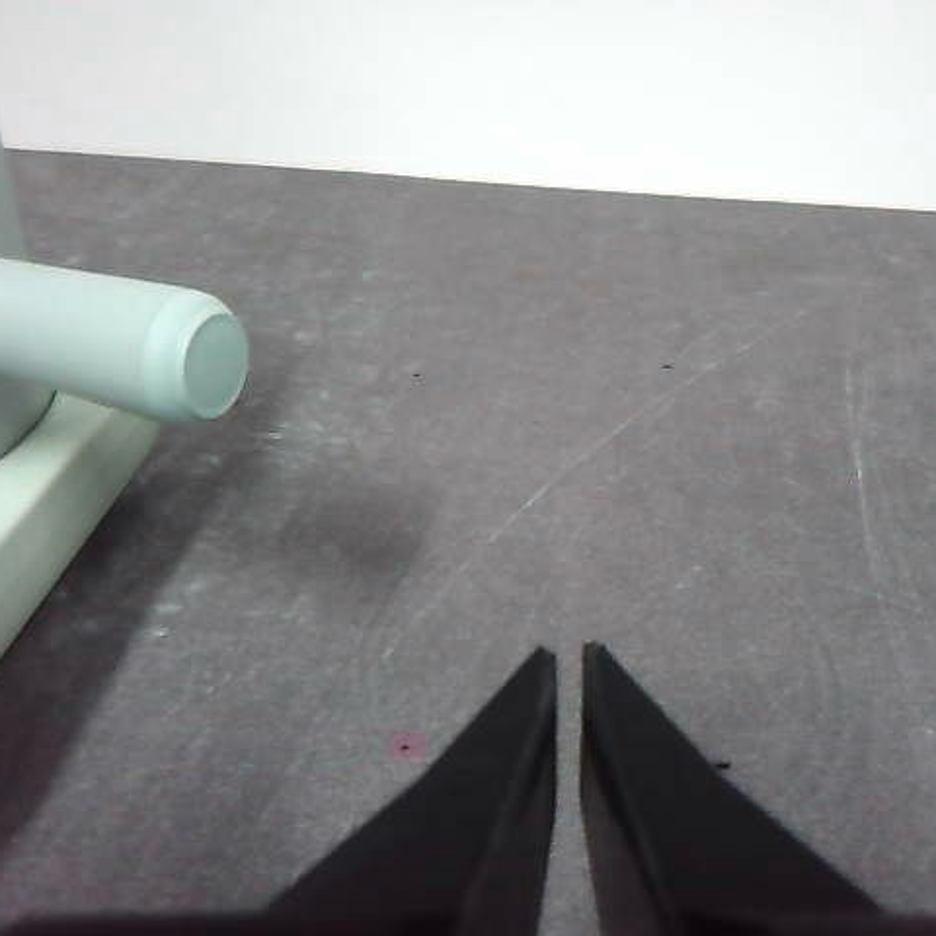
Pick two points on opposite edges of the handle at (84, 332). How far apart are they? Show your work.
Real size ~ 2.8 cm
Edge pixels: (74, 394), (94, 274)
Apparent size = sqrt((94 - 74)**2 + (394 - 274)**2) = 122 px
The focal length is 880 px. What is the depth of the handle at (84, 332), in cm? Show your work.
Distance from the camera = focal length * real size / apparent size = 880 * 2.8 / 122 = 20.2 cm
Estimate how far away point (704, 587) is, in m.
0.31
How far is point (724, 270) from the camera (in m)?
0.57
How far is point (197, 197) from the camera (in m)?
0.61
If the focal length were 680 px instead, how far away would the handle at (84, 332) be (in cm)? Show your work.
Distance from the camera = focal length * real size / apparent size = 680 * 2.8 / 122 = 15.6 cm
